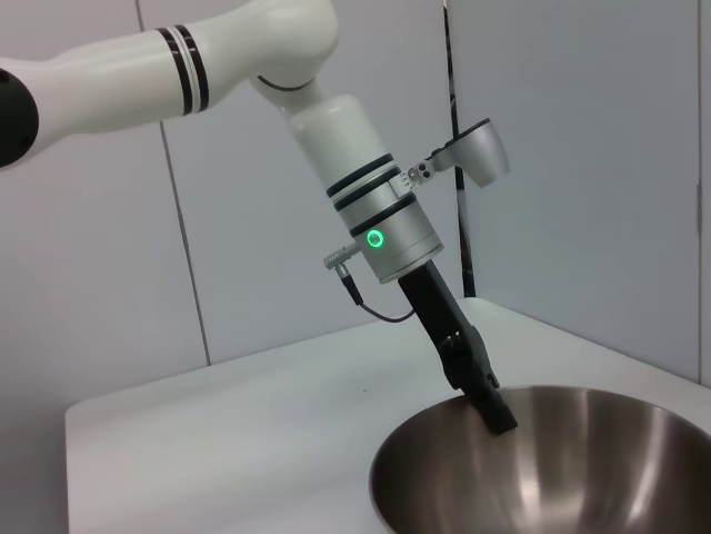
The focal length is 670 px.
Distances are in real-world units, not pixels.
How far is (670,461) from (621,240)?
316 millimetres

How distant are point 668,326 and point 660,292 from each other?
0.037 m

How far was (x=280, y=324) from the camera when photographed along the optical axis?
3.049 feet

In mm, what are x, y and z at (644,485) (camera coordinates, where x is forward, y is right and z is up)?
(477, 198, -152)

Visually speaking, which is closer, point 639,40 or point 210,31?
point 210,31

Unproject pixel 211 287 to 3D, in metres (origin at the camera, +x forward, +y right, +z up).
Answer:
(0.878, -0.197, -0.025)

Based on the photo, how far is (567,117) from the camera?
2.486ft

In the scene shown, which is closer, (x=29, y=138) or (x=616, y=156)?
(x=29, y=138)

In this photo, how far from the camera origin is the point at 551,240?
839mm

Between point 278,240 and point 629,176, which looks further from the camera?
point 278,240

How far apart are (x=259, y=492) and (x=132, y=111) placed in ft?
1.144

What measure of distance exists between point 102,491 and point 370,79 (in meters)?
0.583

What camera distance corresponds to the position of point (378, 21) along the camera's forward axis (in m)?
0.877

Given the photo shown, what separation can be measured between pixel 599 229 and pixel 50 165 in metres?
0.624

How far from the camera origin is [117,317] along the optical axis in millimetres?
840

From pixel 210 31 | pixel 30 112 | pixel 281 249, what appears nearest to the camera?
pixel 30 112

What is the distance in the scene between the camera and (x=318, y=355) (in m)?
0.893

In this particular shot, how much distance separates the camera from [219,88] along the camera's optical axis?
438 mm

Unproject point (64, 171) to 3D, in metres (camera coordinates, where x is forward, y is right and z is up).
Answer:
(0.780, -0.342, 0.111)

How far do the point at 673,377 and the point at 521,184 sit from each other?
0.976 ft

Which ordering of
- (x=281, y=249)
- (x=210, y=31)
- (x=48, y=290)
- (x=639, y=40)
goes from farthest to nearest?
(x=281, y=249)
(x=48, y=290)
(x=639, y=40)
(x=210, y=31)

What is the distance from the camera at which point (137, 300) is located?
84.5 cm

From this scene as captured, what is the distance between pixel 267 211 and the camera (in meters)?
0.883
